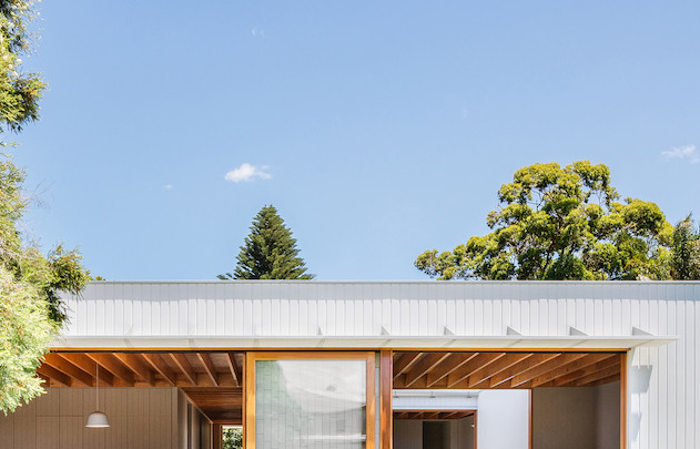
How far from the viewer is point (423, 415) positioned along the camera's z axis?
23062 millimetres

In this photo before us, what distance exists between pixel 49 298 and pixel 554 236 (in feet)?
83.5

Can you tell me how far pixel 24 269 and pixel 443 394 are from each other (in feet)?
47.7

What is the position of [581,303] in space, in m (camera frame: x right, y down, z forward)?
(2.92, 1.00, 12.35)

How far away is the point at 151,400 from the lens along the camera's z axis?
16.1 metres

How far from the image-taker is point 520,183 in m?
32.1

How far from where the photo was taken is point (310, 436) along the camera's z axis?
38.1ft

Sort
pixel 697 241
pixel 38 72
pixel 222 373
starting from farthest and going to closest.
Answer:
pixel 697 241, pixel 222 373, pixel 38 72

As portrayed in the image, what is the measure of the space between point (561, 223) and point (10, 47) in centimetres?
2444

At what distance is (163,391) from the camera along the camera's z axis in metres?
16.2

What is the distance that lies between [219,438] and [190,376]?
943cm

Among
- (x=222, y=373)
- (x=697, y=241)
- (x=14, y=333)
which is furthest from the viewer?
(x=697, y=241)

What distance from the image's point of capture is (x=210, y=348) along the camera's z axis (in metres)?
11.2

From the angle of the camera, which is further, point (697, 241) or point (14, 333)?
point (697, 241)

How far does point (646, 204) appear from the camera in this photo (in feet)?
101

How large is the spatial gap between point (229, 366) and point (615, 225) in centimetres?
1968

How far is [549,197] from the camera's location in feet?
104

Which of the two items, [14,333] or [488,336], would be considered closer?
[14,333]

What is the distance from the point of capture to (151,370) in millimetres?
14355

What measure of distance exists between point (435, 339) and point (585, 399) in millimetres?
6418

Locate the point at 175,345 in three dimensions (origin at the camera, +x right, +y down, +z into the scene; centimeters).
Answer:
(-205, 143, 1114)

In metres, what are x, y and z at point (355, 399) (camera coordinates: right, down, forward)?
(0.06, 2.15, 11.69)

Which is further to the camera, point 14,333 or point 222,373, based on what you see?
point 222,373
